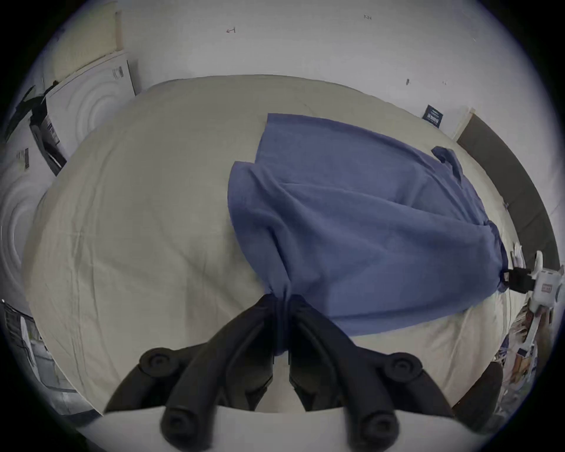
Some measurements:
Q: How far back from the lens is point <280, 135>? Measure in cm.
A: 22.7
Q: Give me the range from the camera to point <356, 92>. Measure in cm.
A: 57.3
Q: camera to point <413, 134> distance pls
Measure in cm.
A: 37.8
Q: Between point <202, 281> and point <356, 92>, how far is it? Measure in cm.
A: 91.7
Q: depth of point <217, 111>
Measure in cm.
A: 26.8
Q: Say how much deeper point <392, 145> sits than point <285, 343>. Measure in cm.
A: 16.5
